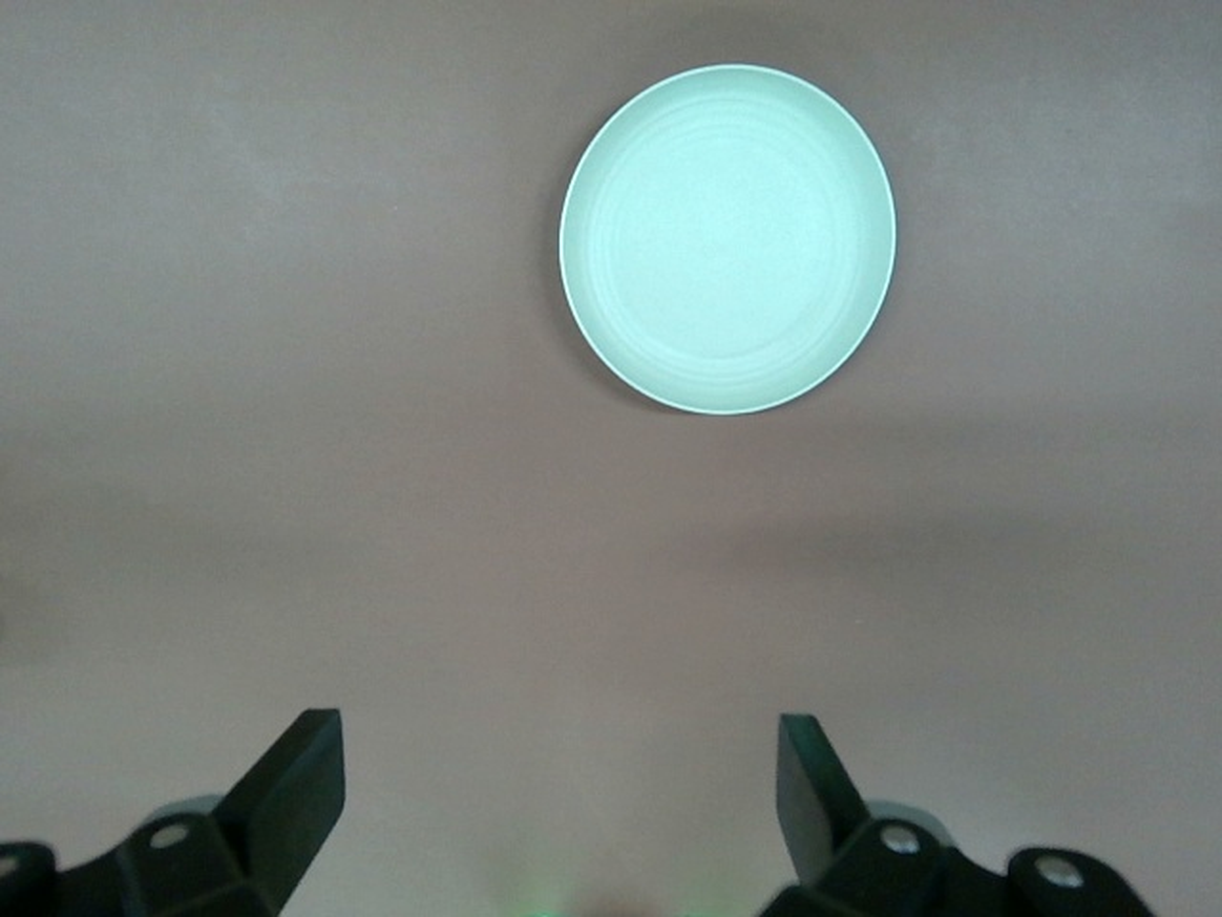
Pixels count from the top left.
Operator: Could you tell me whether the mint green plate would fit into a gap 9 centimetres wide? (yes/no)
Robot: no
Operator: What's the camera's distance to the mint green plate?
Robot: 50.2 centimetres
